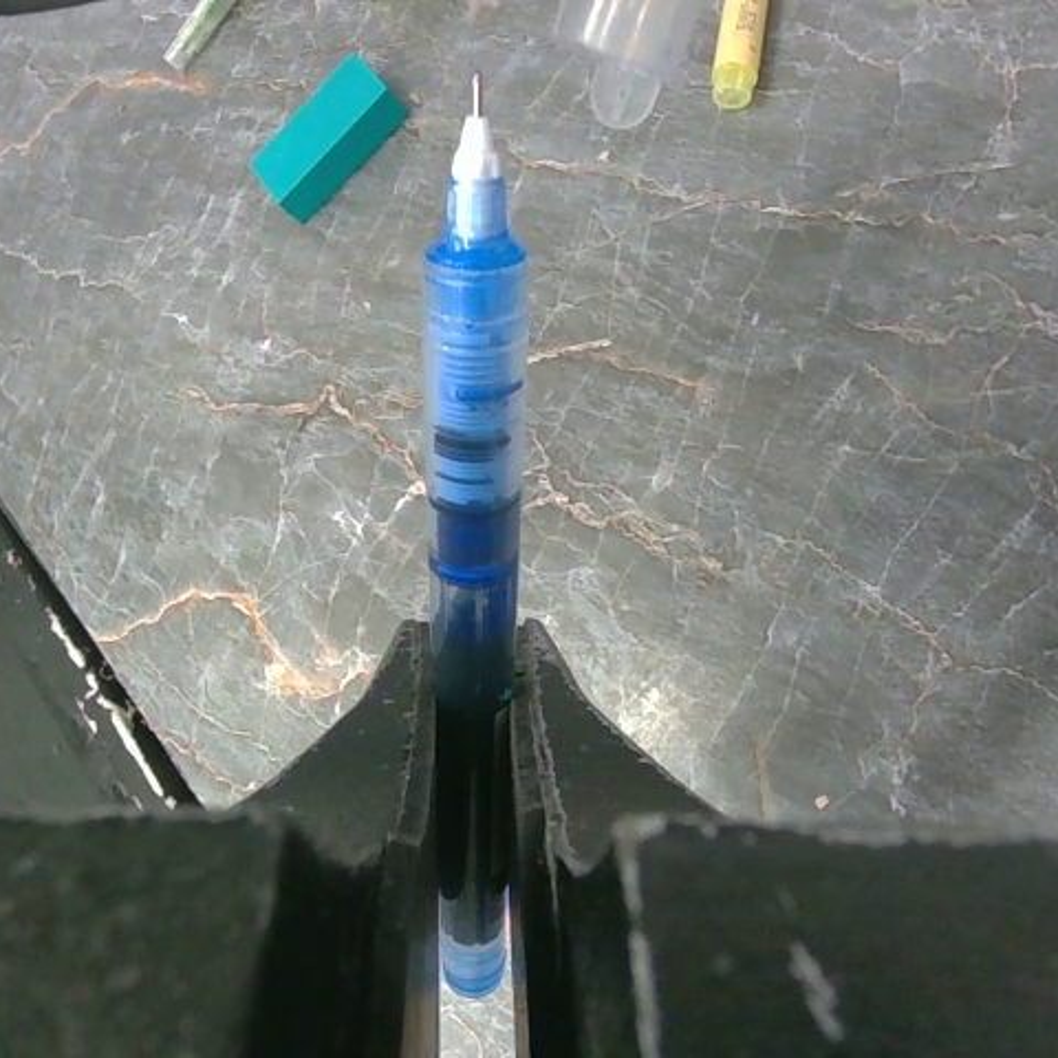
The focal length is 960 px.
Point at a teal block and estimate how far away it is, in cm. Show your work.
Location: (353, 111)
Edge pixels: (274, 194), (383, 82)
Span in pixels = √((383 − 274)² + (194 − 82)²) = 156 px
Real span ≈ 4.8 cm
Depth = focal length × real span ÷ span in pixels = 960 × 4.8 ÷ 156 = 29.5 cm
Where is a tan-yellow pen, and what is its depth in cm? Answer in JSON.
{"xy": [737, 76], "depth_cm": 23.7}
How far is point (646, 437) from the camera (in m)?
0.23
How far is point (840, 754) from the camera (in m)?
0.19
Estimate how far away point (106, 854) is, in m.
0.03
